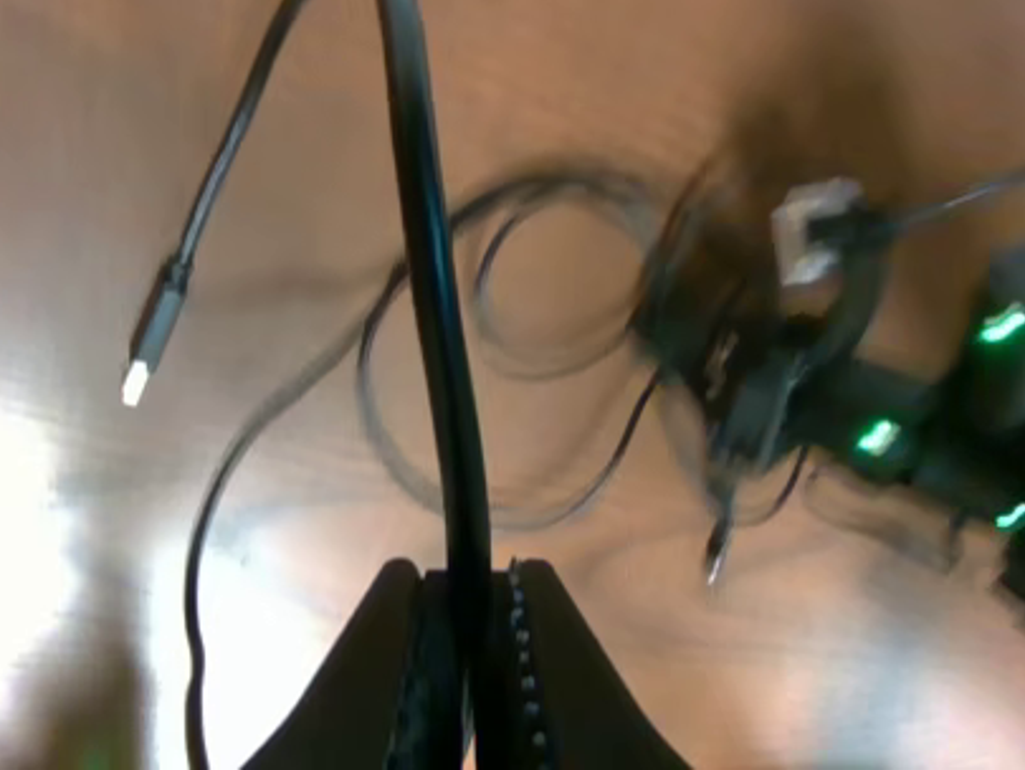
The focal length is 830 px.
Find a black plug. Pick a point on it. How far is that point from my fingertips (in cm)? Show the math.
Where the fingertips would meet: pixel (460, 607), depth: about 9.5 cm
Black plug: pixel (163, 310), depth: about 38.0 cm
Ahead = object depth - fingertip depth = 38.0 - 9.5 = 28.5 cm
Right of the fingertips: about -14.1 cm
Down from the fingertips: about -3.7 cm
Distance = sqrt(ahead^2 + right^2 + down^2) = sqrt(28.5^2 + (-14.1)^2 + (-3.7)^2) = 32.0 cm
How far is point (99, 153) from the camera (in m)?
0.362
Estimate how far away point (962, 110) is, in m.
0.534
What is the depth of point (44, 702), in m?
0.390
